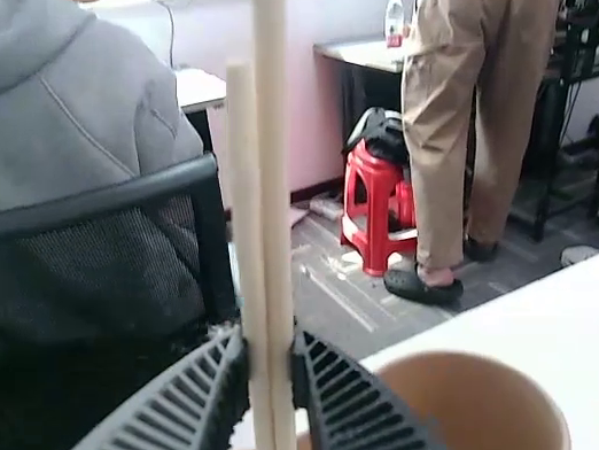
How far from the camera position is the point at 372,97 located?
2.193 m

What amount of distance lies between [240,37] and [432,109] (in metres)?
0.924

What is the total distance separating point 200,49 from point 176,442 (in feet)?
6.584

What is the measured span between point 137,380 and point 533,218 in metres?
1.899

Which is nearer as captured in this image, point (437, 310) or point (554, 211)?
point (437, 310)

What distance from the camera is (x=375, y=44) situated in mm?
2156

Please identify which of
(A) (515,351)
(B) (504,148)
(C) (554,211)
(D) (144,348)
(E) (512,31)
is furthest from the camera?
(C) (554,211)

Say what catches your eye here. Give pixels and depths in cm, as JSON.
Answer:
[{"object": "paper cups", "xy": [489, 416], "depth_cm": 22.1}, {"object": "red stool", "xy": [379, 185], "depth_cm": 177.7}, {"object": "black chair", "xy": [87, 210], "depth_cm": 42.9}]

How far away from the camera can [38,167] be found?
1.911ft

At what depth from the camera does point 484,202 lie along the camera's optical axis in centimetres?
179.5

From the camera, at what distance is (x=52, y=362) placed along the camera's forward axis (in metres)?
0.660

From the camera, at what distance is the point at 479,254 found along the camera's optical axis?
6.328 feet

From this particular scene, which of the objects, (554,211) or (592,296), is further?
(554,211)

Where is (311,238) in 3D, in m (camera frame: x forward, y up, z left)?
(2.155, -0.055, -0.050)

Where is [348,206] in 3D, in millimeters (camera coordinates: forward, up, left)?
(2024, 73, -189)

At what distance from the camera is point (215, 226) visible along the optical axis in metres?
0.541

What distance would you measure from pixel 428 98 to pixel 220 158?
104.7 centimetres

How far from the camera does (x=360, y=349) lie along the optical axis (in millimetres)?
1530
